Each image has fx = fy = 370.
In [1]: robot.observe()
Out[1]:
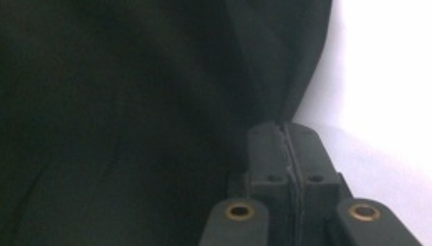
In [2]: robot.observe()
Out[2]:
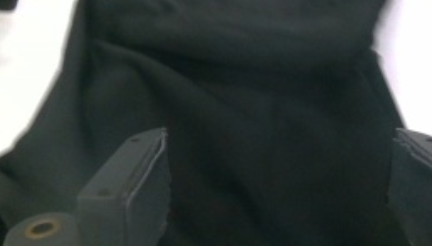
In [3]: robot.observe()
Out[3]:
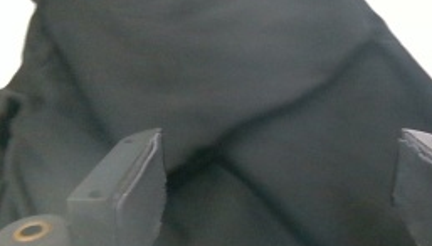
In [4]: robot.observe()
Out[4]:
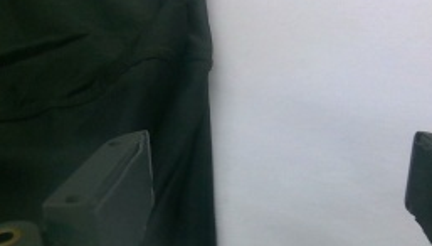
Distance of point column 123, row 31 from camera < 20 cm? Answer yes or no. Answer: no
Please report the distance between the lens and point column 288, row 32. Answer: 22.2 cm
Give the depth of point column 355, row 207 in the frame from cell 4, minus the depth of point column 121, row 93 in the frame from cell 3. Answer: -2.8 cm
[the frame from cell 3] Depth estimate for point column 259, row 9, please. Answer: 19.2 cm
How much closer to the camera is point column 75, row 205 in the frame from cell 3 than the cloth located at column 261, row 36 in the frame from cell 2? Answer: 13.7 cm
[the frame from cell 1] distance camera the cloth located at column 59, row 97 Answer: 14.4 cm
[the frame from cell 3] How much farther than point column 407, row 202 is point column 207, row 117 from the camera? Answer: 6.6 cm
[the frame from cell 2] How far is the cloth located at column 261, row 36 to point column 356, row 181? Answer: 9.8 cm
